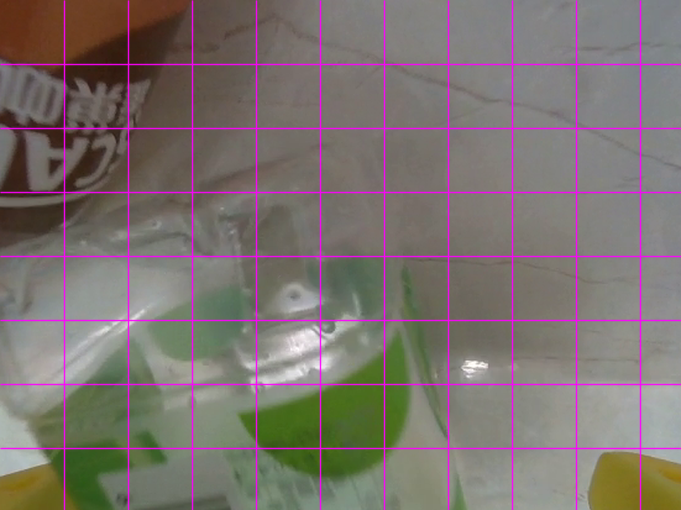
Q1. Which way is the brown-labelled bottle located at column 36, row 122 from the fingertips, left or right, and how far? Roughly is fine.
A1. Left by 4 centimetres.

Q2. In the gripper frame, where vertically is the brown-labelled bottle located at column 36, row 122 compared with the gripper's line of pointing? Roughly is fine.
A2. Up by 7 centimetres.

